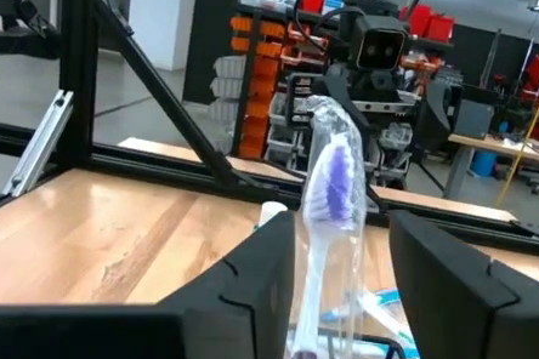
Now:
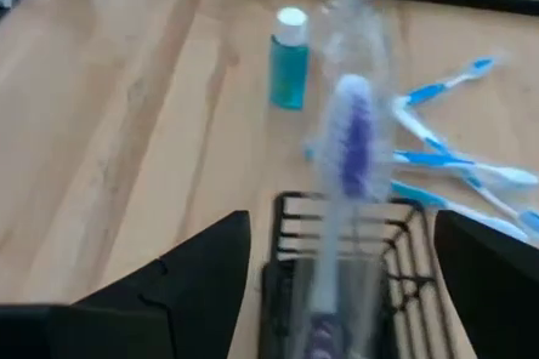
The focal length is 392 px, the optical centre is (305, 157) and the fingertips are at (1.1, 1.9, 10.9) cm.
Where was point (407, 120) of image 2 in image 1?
[376, 313]
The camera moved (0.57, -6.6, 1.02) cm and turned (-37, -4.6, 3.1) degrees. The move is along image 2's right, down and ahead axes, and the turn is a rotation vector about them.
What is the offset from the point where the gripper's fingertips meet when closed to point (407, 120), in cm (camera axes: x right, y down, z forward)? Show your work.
In image 1: (376, 313)
Lens distortion: small
Corrected for the turn = (376, 313) rotated by (37, 4.6, -3.1) degrees = (408, 45)
Parallax in y = 45 - 120 = -75 px
Pixels from centre = 45 - 157 = -112 px
Depth = (focal length × move down - pixels from centre × move ahead) / parallax = (392 × (-6.6) - (-112) × 1.02) / (-75) = (-2587.2 - (-114.24)) / (-75) = -2472.96 / (-75) = 33.0 cm
Right of the camera = (x - centre x) × depth / focal length = (407 - 305) × 33.0 / 392 = 8.6 cm
Down from the camera = (y - centre y) × depth / focal length = (120 - 157) × 33.0 / 392 = -3.1 cm
From the fingertips = (right, down, depth) - fingertips = (8.6, -3.1, 33.0) - (1.1, 1.9, 10.9) = (7.5, -5.0, 22.1) cm
Between the fingers? no
